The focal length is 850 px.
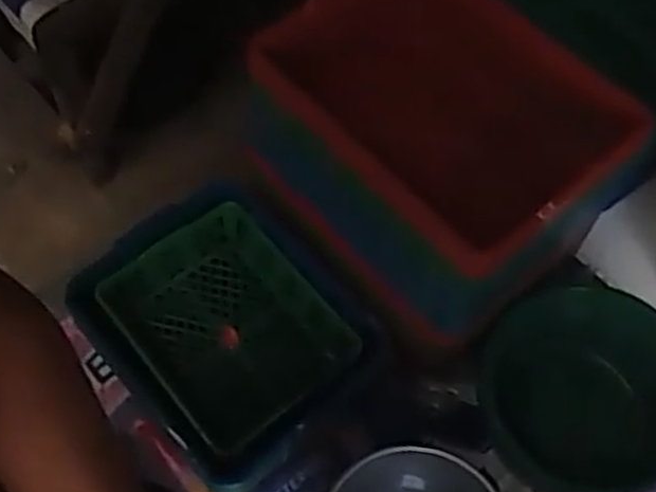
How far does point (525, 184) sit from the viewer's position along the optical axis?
3.109ft

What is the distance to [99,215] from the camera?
66.36 inches

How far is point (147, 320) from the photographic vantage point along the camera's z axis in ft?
3.554

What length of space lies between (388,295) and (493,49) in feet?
1.028

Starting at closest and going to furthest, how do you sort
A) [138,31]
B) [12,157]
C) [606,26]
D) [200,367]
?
[200,367], [606,26], [138,31], [12,157]

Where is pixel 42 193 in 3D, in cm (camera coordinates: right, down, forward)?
(-56.8, -10.5, 169.4)

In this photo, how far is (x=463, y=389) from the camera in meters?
1.111

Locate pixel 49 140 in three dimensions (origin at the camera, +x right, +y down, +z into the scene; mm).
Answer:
(-528, -200, 1608)

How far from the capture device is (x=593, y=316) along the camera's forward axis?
1019mm

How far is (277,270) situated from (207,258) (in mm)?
99

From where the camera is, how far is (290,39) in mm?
947

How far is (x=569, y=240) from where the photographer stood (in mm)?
1085

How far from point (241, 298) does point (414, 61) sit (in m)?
0.379

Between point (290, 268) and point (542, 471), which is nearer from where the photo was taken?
point (542, 471)

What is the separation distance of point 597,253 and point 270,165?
0.484m

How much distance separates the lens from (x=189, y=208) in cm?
107.4

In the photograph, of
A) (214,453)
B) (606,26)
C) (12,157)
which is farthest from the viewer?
(12,157)

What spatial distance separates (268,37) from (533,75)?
306mm

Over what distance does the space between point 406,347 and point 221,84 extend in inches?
26.63

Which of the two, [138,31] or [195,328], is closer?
[195,328]

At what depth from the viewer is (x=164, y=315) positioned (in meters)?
1.097

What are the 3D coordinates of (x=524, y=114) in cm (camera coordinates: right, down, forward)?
(22.3, -14.9, 96.4)

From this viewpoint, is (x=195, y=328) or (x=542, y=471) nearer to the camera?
(x=542, y=471)
